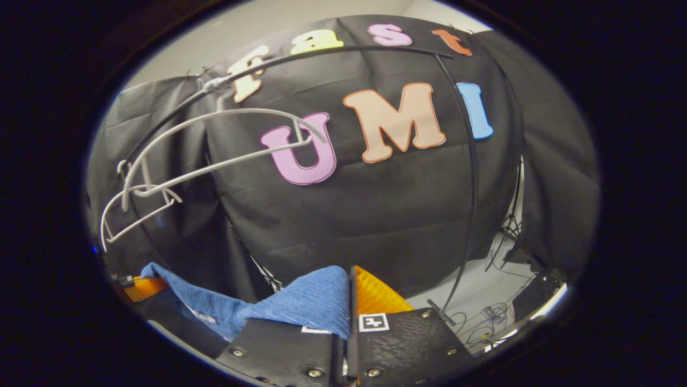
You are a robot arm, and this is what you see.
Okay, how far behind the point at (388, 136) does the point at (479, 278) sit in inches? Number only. 6.8
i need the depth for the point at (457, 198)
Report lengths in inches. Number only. 25.3
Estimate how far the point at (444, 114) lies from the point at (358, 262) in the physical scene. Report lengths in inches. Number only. 32.8
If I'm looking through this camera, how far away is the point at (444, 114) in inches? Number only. 20.5
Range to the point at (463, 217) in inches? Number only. 26.3
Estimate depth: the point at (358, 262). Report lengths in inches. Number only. 30.4
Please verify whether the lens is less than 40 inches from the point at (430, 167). yes
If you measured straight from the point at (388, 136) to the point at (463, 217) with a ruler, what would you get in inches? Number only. 21.5
